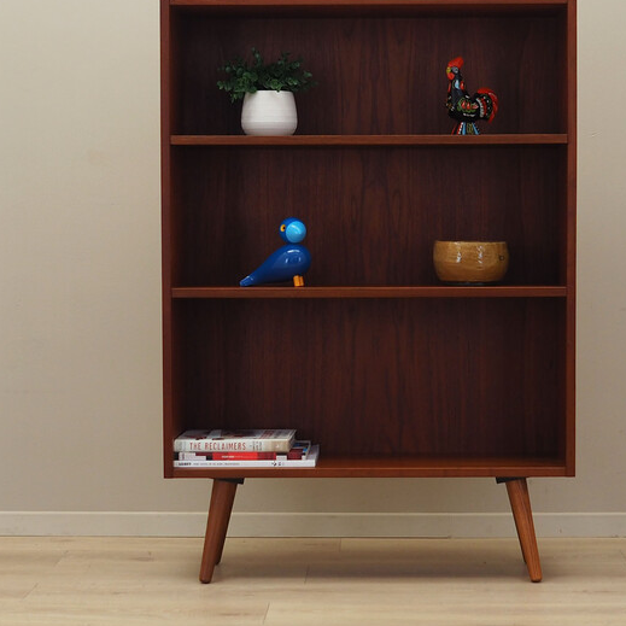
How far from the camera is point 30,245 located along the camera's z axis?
339cm

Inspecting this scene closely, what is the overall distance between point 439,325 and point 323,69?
0.84 meters

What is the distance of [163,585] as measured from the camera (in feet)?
9.79

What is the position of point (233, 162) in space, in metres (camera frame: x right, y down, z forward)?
(-0.24, -0.45, 3.22)

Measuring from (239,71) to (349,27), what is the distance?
15.0 inches

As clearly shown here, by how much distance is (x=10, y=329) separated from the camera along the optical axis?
3.42m

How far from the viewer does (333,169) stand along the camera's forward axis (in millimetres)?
3204

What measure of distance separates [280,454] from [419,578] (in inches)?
20.4

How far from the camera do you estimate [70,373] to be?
134 inches

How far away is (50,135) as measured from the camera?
11.0 feet

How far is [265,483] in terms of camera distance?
3.40 m

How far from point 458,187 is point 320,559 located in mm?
1166

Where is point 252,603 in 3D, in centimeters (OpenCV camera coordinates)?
(-15, 75, 283)

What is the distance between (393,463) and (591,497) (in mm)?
737

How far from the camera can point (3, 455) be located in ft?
11.3

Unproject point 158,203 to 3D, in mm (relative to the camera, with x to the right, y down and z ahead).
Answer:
(-477, -340, 3363)

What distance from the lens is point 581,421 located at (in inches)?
131

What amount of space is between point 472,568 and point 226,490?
73 centimetres
